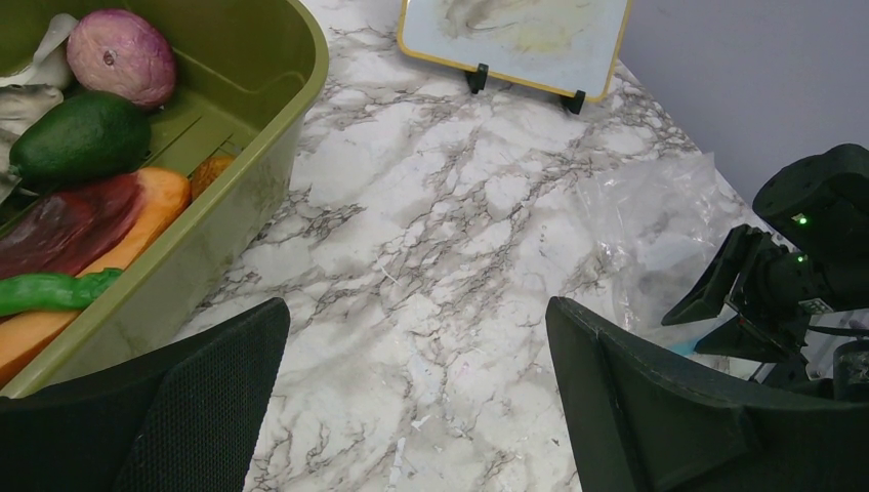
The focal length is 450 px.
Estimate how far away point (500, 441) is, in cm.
38.5
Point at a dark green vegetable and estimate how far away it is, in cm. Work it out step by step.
Pixel: (31, 291)
Edge pixels: (60, 274), (62, 310)
Span in the image = √((62 - 60)² + (310 - 274)²) = 36 px
Real span ≈ 2.2 cm
Depth = focal length × real span / span in the image = 450 × 2.2 / 36 = 27.5 cm
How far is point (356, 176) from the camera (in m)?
0.462
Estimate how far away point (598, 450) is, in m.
0.104
